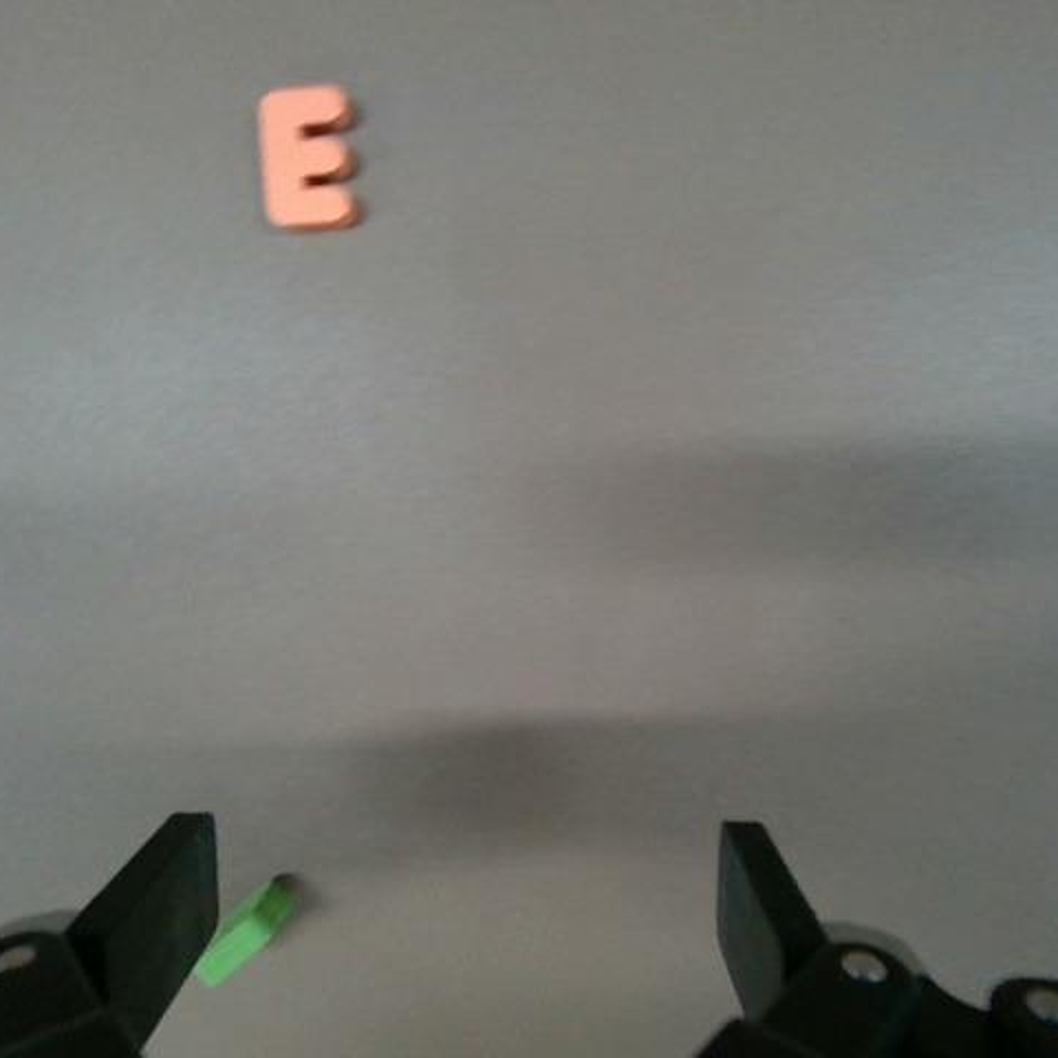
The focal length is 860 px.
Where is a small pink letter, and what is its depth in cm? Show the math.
Position in the image: (303, 159)
Edge pixels: (301, 89), (314, 230)
Size in the image = √((314 - 301)² + (230 - 89)²) = 142 px
Real size ≈ 3.4 cm
Depth = focal length · real size / size in the image = 860 · 3.4 / 142 = 20.6 cm
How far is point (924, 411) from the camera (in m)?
0.214
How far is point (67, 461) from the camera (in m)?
0.226
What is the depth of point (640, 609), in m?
0.223
